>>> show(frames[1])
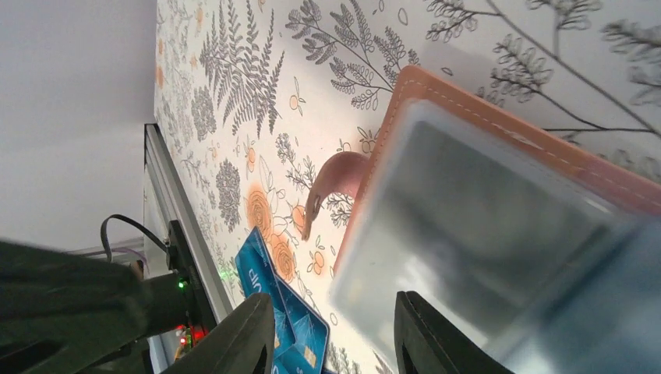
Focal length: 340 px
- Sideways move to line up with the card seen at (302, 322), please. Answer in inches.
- 0.9 inches to the left
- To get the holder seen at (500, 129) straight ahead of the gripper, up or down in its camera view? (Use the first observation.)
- Up
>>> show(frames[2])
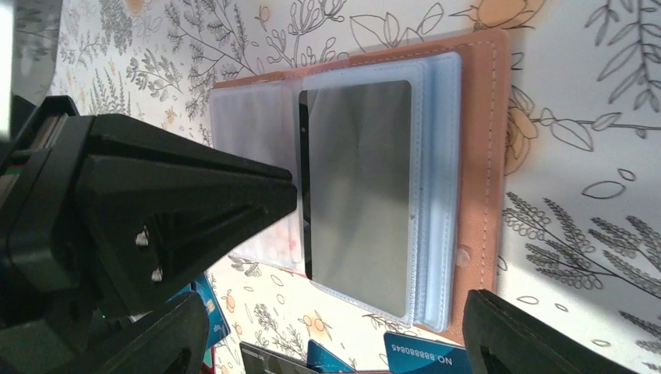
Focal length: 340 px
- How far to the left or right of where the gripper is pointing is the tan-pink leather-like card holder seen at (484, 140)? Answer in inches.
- 1.8 inches to the right
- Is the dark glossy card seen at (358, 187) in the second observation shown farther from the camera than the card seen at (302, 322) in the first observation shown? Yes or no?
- No
